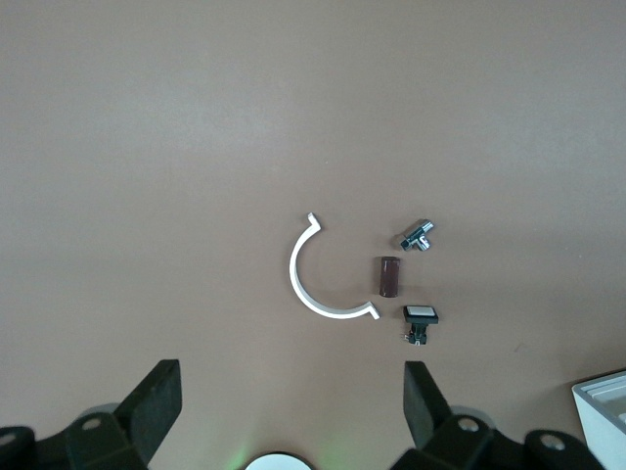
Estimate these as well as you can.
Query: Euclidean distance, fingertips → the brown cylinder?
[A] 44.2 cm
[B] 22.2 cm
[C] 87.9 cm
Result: [A] 44.2 cm
